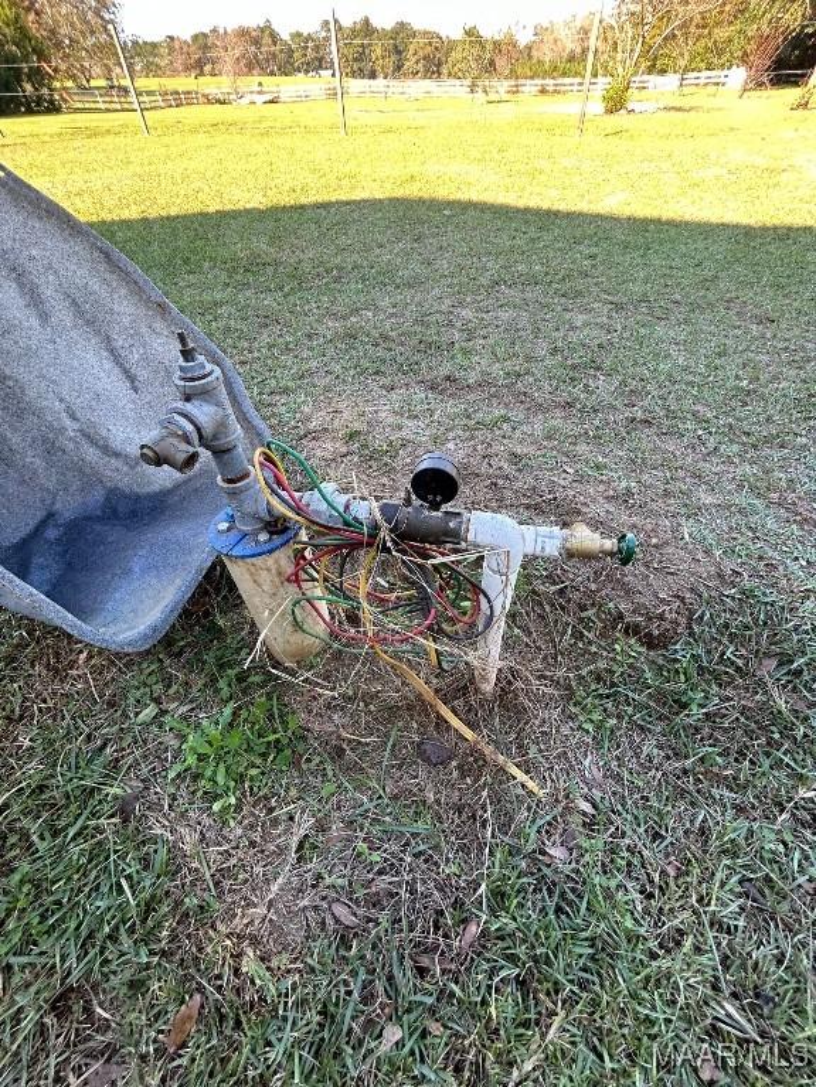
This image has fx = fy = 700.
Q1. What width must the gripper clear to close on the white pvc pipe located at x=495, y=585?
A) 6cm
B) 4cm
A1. B

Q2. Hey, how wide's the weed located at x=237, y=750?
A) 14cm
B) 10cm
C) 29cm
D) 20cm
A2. D

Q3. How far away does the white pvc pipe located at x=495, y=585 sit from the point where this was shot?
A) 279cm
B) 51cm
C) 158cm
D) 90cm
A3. D

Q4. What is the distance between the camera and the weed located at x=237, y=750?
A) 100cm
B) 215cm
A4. A

